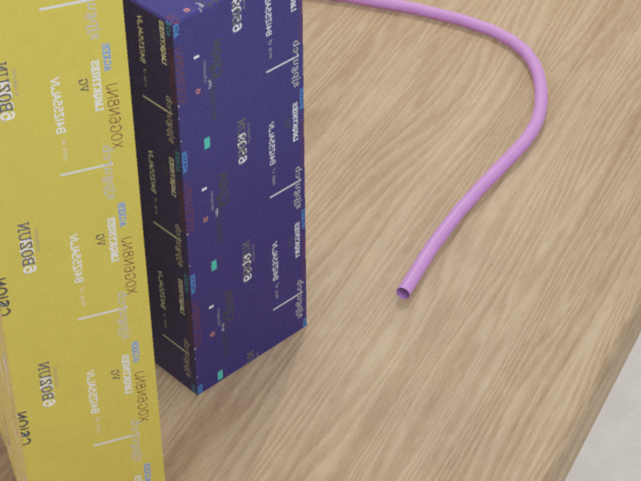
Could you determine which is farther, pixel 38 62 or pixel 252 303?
pixel 252 303

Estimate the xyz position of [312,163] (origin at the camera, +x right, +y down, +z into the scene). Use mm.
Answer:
(-4, -40, 915)

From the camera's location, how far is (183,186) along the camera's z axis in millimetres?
706

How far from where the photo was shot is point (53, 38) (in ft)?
1.870

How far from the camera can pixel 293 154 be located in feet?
2.454

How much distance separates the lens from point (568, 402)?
2.552ft

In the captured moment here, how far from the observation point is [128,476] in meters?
0.706

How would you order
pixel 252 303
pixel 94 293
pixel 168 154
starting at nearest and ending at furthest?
1. pixel 94 293
2. pixel 168 154
3. pixel 252 303

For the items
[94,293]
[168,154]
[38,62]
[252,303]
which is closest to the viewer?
[38,62]

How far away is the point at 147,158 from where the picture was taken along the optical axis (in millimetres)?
717

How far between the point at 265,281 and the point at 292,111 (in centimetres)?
8.6

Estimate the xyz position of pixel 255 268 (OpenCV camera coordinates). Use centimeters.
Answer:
(-2.9, 1.2, 76.7)

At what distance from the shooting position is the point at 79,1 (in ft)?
1.854

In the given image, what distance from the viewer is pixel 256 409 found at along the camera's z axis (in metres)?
0.775

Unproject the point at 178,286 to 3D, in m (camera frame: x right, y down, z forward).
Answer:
(-0.061, 0.020, 0.748)

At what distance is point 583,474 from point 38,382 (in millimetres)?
1171

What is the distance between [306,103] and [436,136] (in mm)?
76

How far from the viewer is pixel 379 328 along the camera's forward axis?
0.816 meters

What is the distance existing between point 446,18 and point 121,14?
46.7 centimetres

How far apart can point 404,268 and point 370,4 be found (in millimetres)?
236

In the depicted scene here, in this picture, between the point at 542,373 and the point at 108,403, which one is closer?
the point at 108,403

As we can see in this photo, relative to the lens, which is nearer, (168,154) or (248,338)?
(168,154)

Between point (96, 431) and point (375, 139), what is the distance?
0.302m
